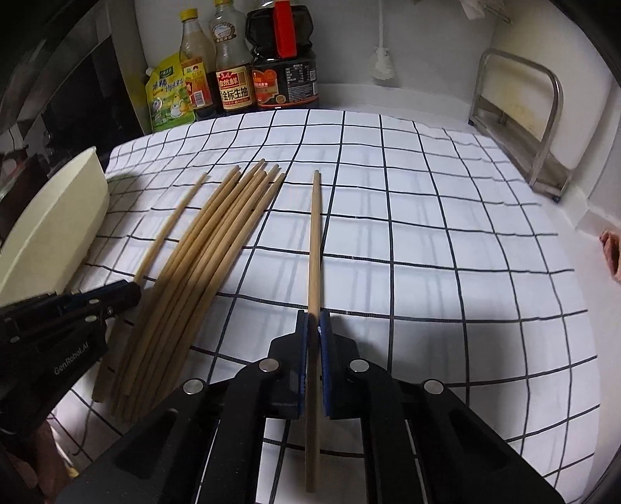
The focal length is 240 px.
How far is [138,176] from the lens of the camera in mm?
263

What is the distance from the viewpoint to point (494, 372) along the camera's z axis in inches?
3.85

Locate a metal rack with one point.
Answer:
(520,124)

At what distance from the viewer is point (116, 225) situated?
20.2 cm

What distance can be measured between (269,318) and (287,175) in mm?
142

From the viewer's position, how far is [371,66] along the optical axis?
0.291 metres

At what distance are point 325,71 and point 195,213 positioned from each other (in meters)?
0.340

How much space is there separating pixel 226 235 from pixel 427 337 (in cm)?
15.1

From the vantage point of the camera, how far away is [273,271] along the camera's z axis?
152 mm

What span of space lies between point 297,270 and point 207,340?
0.071 m

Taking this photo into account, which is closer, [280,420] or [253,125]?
[280,420]

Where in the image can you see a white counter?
(505, 407)

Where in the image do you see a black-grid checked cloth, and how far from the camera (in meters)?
(427, 233), 0.162 meters

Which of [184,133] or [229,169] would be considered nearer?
[229,169]

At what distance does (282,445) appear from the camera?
0.299ft

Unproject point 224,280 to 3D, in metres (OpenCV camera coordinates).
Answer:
(-0.057, 0.010, 0.150)

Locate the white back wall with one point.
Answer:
[427, 58]

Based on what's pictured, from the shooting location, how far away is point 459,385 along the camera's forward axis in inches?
3.91

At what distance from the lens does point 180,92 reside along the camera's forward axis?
0.333 metres

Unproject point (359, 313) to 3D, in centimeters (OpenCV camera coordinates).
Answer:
(2.7, 2.8, 13.2)
